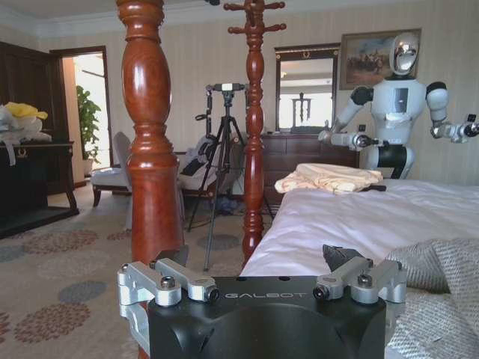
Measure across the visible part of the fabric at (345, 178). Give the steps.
Physical span ≈ 46.8 cm
Edges: (284, 178), (382, 178)
Apparent span = 382 − 284 = 98 px
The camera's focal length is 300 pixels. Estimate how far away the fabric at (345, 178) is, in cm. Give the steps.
Distance from the camera = focal length × physical span ÷ apparent span = 300 × 46.8 ÷ 98 = 143.3 cm
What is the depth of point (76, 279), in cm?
178.1
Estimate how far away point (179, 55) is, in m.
3.805
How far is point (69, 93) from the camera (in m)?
4.487
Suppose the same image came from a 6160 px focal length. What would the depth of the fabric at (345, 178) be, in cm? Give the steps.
Distance from the camera = focal length × physical span ÷ apparent span = 6160 × 46.8 ÷ 98 = 2941.7 cm
